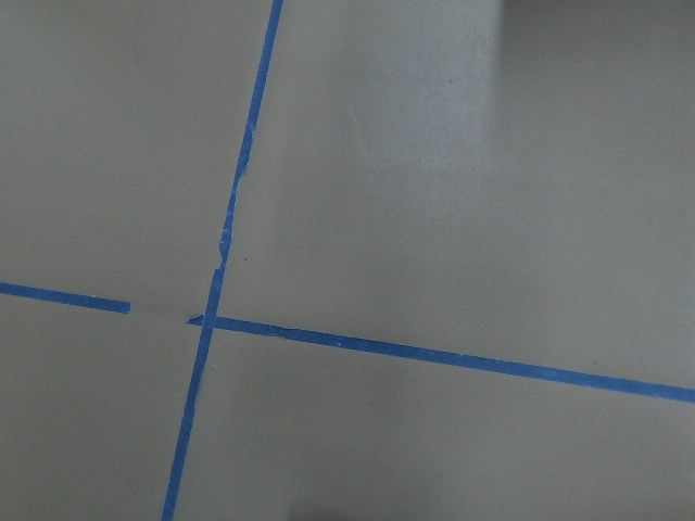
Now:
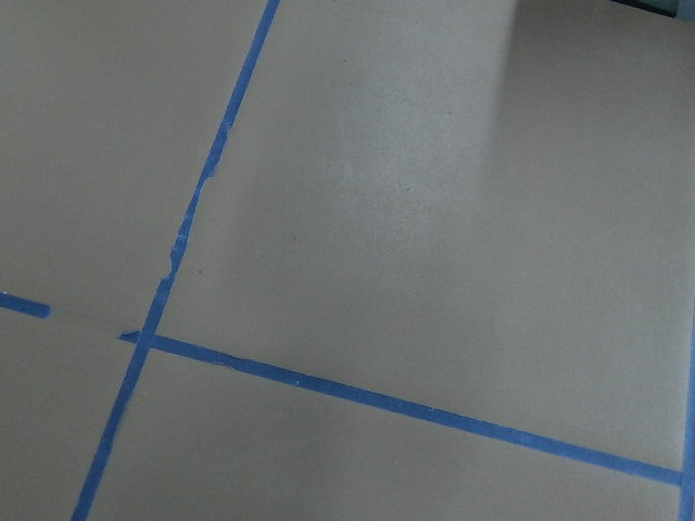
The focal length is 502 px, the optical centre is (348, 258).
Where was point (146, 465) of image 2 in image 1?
[223, 423]
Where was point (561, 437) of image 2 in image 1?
[584, 369]
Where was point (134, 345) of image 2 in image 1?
[200, 327]
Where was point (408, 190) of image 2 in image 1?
[419, 161]
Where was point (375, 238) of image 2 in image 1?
[393, 209]
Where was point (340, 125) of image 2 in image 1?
[350, 110]
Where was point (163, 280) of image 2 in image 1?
[216, 270]
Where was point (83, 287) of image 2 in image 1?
[152, 284]
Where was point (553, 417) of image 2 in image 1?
[574, 351]
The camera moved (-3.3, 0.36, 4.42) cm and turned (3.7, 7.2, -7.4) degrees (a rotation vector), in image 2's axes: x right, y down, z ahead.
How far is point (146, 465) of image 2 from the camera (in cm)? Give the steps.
Same point in image 1: (223, 423)
Lens distortion: small
Without the rotation = (223, 423) rotated by (-3.7, -7.2, 7.4) degrees = (126, 445)
Shift in x = 126 − 146 = -20 px
Pixels from centre = 126 − 348 = -222 px
Depth = (focal length × move right − pixels from centre × move ahead) / shift = (502 × (-3.3) − (-222) × 4.42) / (-20) = (-1656.6 − (-981.24)) / (-20) = -675.36 / (-20) = 33.8 cm
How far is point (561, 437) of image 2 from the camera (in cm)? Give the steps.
Same point in image 1: (584, 369)
Lens distortion: small
Without the rotation = (584, 369) rotated by (-3.7, -7.2, 7.4) degrees = (497, 422)
Shift in x = 497 − 561 = -64 px
Pixels from centre = 497 − 348 = 149 px
Depth = (focal length × move right − pixels from centre × move ahead) / shift = (502 × (-3.3) − 149 × 4.42) / (-64) = (-1656.6 − 658.58) / (-64) = -2315.18 / (-64) = 36.2 cm
